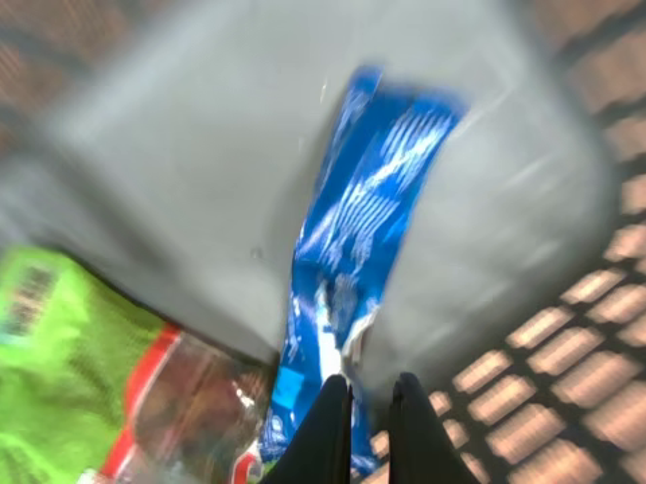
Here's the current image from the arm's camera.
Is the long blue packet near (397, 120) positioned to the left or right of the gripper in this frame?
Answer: Right
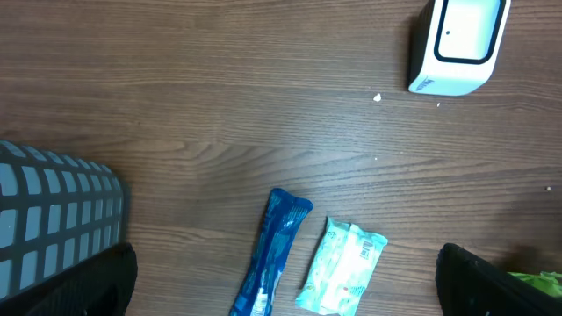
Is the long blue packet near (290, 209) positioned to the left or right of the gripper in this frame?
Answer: Right
